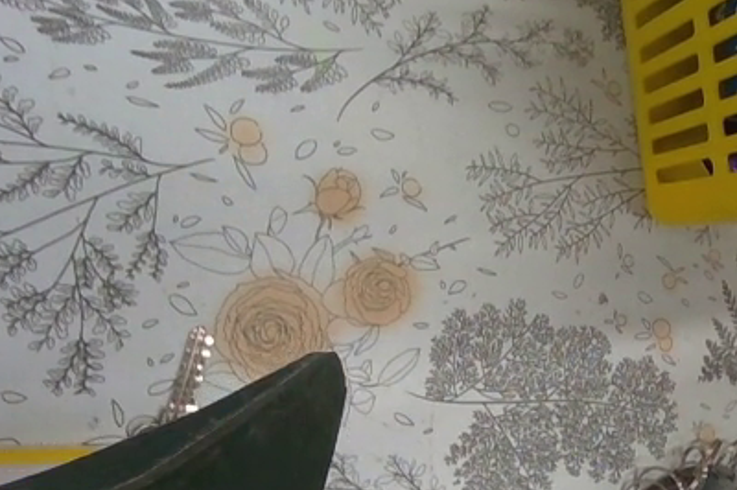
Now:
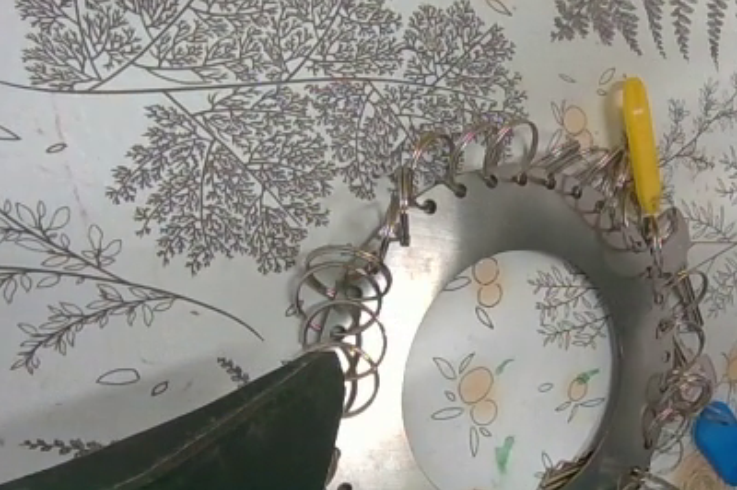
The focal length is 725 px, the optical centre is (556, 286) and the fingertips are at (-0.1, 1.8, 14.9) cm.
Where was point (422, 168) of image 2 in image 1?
[609, 459]
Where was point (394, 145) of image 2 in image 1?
[595, 443]
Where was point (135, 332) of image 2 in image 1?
out of view
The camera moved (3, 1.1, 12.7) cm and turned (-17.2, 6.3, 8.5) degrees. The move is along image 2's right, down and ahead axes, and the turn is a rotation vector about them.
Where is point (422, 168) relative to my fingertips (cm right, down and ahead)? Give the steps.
Match in image 1: (609, 459)
Lens distortion: small
Without the rotation = (609, 459) rotated by (17.2, -6.3, -8.5) degrees = (537, 235)
Disparity in x = 537 - 422 = 115 px
Pixels from centre = 537 - 556 = -19 px
Depth = (focal length * move right - pixels from centre * move ahead) / disparity = (725 * 3 - (-19) * 12.7) / 115 = (2175 - (-241.3)) / 115 = 2416.3 / 115 = 21.0 cm
Right of the camera = (x - centre x) * depth / focal length = (422 - 556) * 21.0 / 725 = -3.9 cm
Down from the camera = (y - centre y) * depth / focal length = (168 - 286) * 21.0 / 725 = -3.4 cm
From the fingertips = (right, down, depth) - fingertips = (-3.9, -3.4, 21.0) - (-0.1, 1.8, 14.9) = (-3.8, -5.2, 6.1) cm
Is that point where the fingertips would close? no
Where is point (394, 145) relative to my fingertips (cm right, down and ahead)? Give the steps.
Match in image 1: (595, 443)
Lens distortion: small
Without the rotation = (595, 443) rotated by (17.2, -6.3, -8.5) degrees = (521, 222)
Disparity in x = 521 - 394 = 127 px
Pixels from centre = 521 - 556 = -35 px
Depth = (focal length * move right - pixels from centre * move ahead) / disparity = (725 * 3 - (-35) * 12.7) / 127 = (2175 - (-444.5)) / 127 = 2619.5 / 127 = 20.6 cm
Right of the camera = (x - centre x) * depth / focal length = (394 - 556) * 20.6 / 725 = -4.6 cm
Down from the camera = (y - centre y) * depth / focal length = (145 - 286) * 20.6 / 725 = -4.0 cm
From the fingertips = (right, down, depth) - fingertips = (-4.6, -4.0, 20.6) - (-0.1, 1.8, 14.9) = (-4.5, -5.8, 5.7) cm
Is that point where the fingertips would close? no
